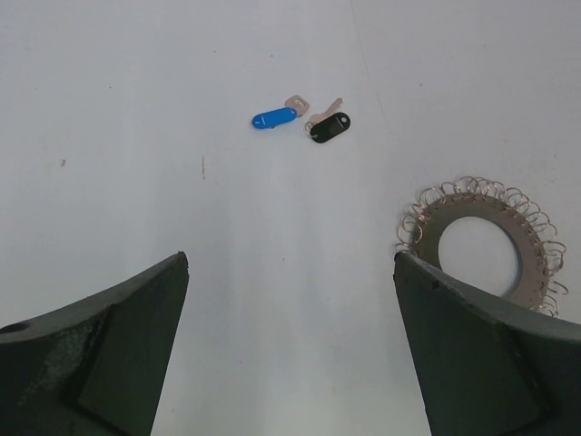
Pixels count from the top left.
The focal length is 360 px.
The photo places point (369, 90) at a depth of 40.2 centimeters.
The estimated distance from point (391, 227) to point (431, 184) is 6.7 centimeters.
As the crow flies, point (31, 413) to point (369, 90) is 40.7 centimeters.
